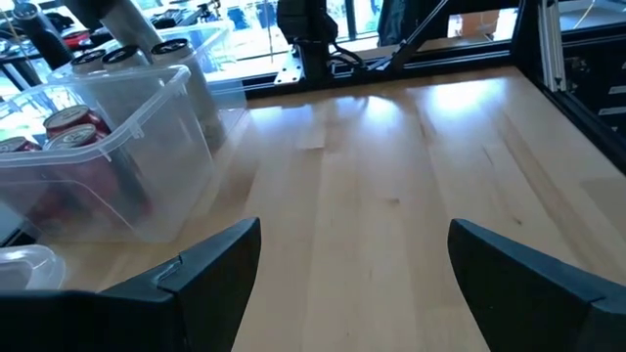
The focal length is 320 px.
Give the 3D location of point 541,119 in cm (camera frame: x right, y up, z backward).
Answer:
(30.6, 8.1, -42.5)

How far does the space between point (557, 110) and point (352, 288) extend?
1.267 feet

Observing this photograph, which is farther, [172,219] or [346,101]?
[346,101]

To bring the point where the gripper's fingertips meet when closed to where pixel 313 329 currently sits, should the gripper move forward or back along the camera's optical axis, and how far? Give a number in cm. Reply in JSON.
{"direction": "forward", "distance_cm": 15.7}

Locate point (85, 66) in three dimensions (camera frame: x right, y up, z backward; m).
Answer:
(-0.341, 0.166, -0.463)

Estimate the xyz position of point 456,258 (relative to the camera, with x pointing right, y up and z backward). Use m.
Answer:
(0.044, -0.025, -0.099)

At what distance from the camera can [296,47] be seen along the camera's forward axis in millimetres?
598

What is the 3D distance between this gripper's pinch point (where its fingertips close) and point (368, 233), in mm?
231

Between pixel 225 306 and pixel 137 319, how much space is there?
0.034 metres

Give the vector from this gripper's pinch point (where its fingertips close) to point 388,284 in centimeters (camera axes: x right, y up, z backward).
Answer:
(5.6, -7.6, -17.6)

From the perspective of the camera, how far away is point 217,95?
1.619 feet

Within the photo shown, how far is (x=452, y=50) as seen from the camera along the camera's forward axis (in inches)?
23.07

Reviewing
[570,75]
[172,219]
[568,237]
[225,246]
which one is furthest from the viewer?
[570,75]

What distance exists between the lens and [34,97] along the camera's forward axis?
432 millimetres

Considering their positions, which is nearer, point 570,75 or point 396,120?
point 396,120

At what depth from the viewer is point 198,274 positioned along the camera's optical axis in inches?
2.64

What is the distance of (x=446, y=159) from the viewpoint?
39.9 centimetres

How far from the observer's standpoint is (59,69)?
0.481 metres

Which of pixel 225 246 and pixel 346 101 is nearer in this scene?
pixel 225 246

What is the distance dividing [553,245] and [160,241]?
41.0 centimetres

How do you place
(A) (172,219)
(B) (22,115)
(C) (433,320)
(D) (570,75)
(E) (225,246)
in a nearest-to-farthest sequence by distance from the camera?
(E) (225,246)
(C) (433,320)
(A) (172,219)
(B) (22,115)
(D) (570,75)

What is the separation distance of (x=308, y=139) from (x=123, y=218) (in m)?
0.267

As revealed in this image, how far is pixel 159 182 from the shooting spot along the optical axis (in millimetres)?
348

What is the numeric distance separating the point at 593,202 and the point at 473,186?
0.358 ft

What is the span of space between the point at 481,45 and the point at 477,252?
61.8 cm

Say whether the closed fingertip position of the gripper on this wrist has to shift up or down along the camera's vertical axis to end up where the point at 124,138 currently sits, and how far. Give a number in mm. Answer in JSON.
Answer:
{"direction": "up", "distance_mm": 56}

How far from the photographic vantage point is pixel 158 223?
0.362 m
